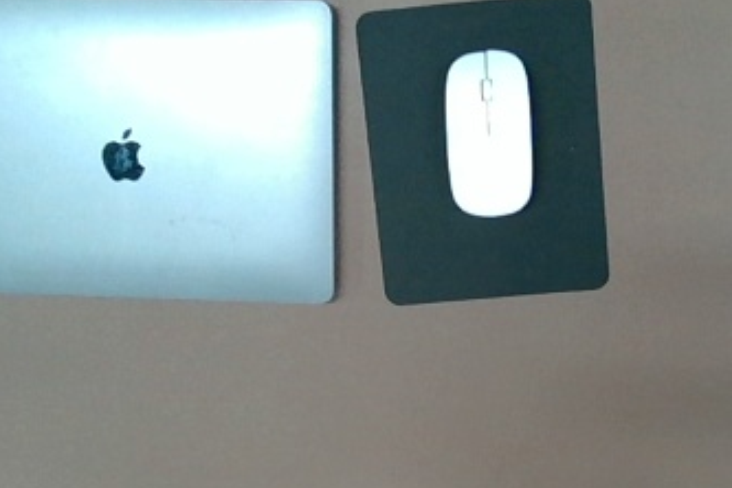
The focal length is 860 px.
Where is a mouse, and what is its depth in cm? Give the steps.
Location: (484, 82)
Opposite edges: (485, 51), (492, 216)
Size in pixels = √((492 - 485)² + (216 - 51)²) = 165 px
True size ≈ 11.3 cm
Depth = focal length × true size / size in pixels = 860 × 11.3 / 165 = 58.9 cm
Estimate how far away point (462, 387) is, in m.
0.64
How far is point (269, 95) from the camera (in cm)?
59.5
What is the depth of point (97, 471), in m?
0.66
